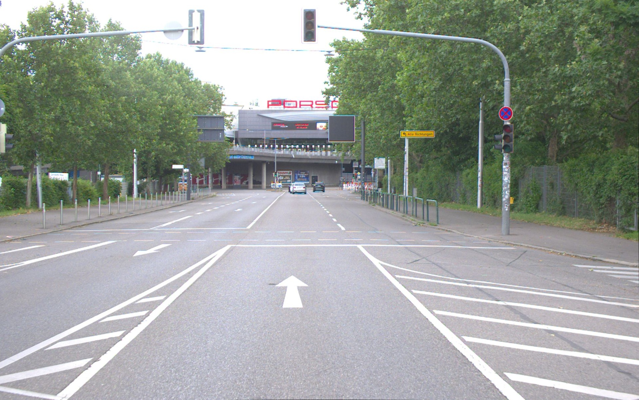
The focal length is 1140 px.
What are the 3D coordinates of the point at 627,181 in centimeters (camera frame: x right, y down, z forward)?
(965, -45, 3545)

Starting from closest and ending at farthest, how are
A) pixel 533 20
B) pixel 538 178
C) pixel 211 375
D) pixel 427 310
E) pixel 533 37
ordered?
pixel 211 375, pixel 427 310, pixel 533 20, pixel 533 37, pixel 538 178

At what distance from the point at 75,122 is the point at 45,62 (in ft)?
11.3

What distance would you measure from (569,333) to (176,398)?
17.5 feet

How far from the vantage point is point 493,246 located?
94.5ft

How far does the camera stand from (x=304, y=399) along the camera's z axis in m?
8.19

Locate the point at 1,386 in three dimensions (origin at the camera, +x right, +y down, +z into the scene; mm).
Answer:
(-2420, 1448, 8745)

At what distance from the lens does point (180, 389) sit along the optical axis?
339 inches

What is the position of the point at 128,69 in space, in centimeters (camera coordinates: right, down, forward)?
(-1102, -732, 6669)

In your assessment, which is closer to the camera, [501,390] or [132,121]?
[501,390]

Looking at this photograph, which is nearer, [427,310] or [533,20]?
[427,310]

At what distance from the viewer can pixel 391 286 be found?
17112mm

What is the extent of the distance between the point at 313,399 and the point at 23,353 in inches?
134

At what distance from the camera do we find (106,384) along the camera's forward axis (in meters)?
8.88

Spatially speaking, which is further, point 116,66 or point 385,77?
point 385,77

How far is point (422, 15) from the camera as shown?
40737 mm

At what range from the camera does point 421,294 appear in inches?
628

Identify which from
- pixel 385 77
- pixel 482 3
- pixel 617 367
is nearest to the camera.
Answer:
pixel 617 367

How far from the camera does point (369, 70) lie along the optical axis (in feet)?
238

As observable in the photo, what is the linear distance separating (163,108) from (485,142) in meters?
24.8

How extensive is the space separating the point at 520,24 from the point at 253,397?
101 ft

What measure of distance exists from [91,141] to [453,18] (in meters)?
23.7

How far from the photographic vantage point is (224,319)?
13.1m
